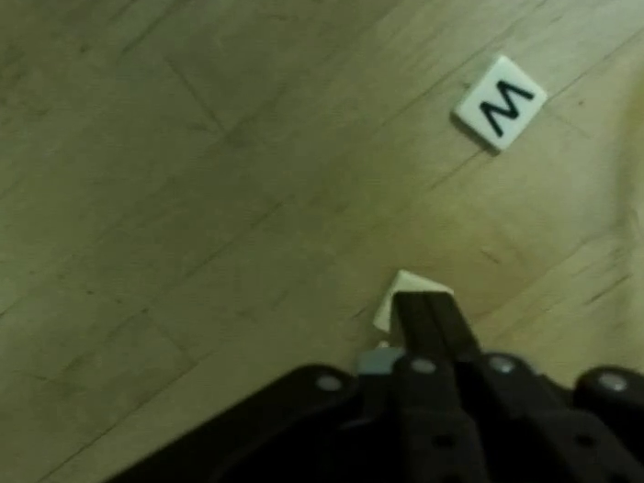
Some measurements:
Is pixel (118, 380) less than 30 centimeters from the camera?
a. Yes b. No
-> a. Yes
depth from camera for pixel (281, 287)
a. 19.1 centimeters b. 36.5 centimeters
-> a. 19.1 centimeters
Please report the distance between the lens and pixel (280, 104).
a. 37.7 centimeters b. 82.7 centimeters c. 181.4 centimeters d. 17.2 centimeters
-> d. 17.2 centimeters
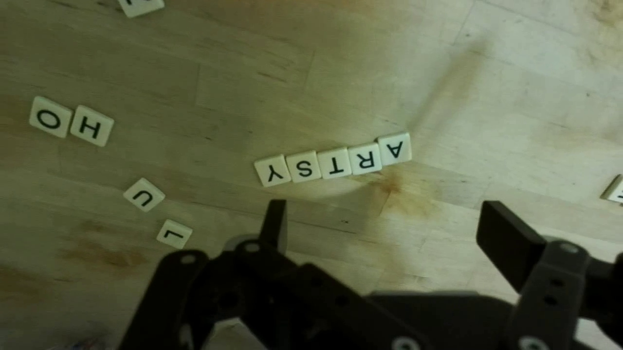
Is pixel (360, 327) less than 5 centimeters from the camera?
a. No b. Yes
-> a. No
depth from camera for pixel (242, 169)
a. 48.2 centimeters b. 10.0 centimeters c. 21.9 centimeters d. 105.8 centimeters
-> c. 21.9 centimeters
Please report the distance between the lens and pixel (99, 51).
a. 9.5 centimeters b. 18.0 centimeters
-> b. 18.0 centimeters
